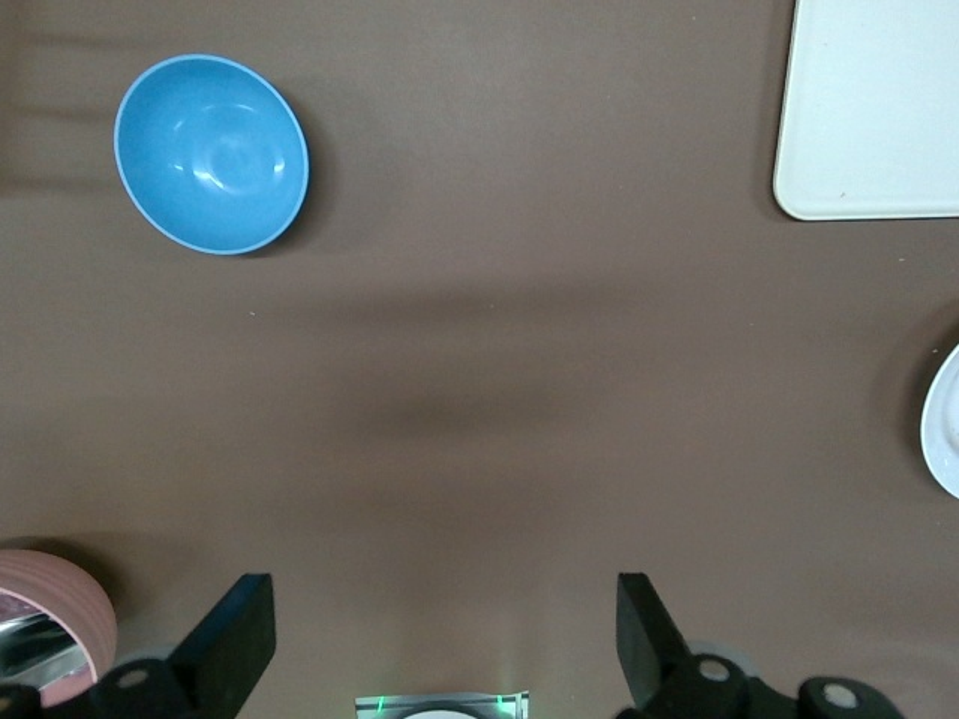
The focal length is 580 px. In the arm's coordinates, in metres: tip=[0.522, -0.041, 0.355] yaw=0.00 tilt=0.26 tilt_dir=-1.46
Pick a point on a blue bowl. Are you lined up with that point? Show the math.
Blue bowl: pixel (207, 141)
Where the gripper would land: (459, 296)
Offset right in the image ≈ -0.189 m
Offset up in the image ≈ 0.129 m
Image right, in the arm's axes = (cos(yaw), sin(yaw)) = (cos(0.00), sin(0.00)) = (1.000, 0.000)
Image up, in the arm's axes = (-sin(yaw), cos(yaw)) = (0.000, 1.000)
Move = offset right × image right + offset up × image up = -0.189 × (1.000, 0.000) + 0.129 × (0.000, 1.000) = (-0.189, 0.129) m
New position = tip + move = (0.522, -0.041) + (-0.189, 0.129) = (0.333, 0.088) m
Distance to move = √((-0.189)² + 0.129²) = 0.229 m
Lined up (within 0.02 m)? 0.229 ≥ 0.02, so no
